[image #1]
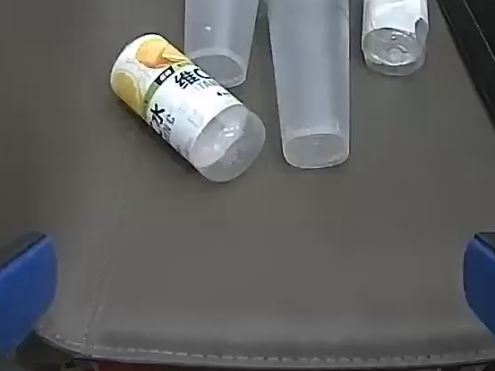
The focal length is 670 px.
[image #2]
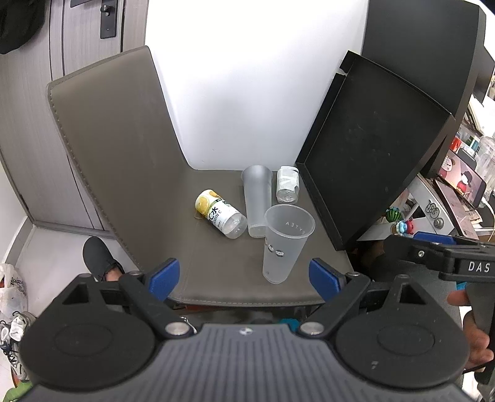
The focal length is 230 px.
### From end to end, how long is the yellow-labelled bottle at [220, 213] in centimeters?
13.2

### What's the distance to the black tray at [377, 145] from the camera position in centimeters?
44.2

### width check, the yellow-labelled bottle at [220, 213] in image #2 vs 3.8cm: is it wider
yes

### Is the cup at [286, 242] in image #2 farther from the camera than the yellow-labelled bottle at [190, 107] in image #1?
no

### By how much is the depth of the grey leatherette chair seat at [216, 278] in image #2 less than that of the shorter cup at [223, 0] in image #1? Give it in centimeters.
12.7

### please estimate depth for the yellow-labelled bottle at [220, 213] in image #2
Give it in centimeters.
49.8

